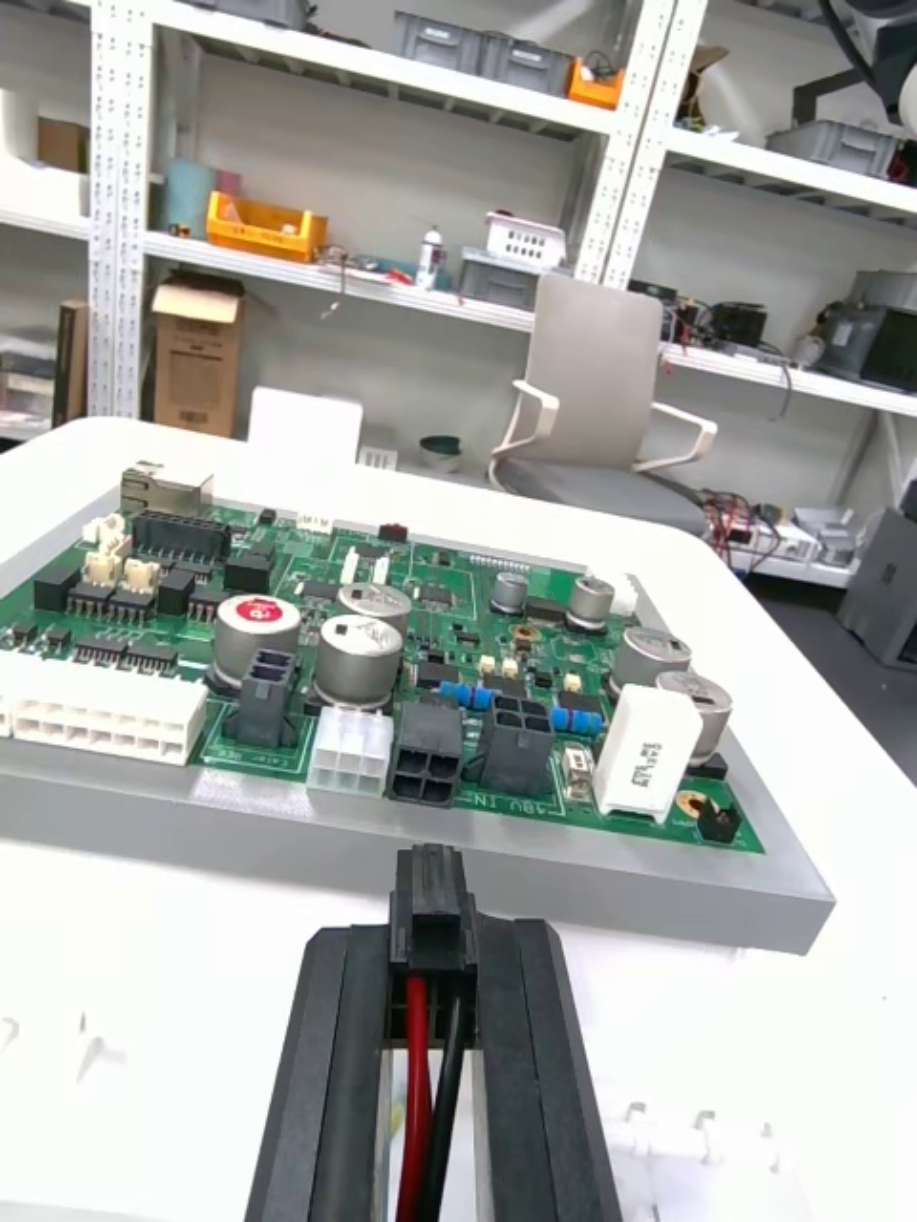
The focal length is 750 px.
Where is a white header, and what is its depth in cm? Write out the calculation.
Pixel: (350, 743)
Opposite edges: (345, 793), (355, 709)
Size in pixels = √((355 - 345)² + (793 - 709)²) = 85 px
Actual size ≈ 1.7 cm
Depth = focal length · actual size / size in pixels = 750 · 1.7 / 85 = 15.0 cm
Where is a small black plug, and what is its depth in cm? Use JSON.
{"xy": [430, 913], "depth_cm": 10.4}
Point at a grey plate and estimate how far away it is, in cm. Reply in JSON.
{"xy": [574, 867], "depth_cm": 14.0}
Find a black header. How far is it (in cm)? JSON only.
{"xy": [423, 747], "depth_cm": 14.2}
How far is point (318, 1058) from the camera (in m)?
0.08
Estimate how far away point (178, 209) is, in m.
2.27
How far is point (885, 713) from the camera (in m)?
2.19
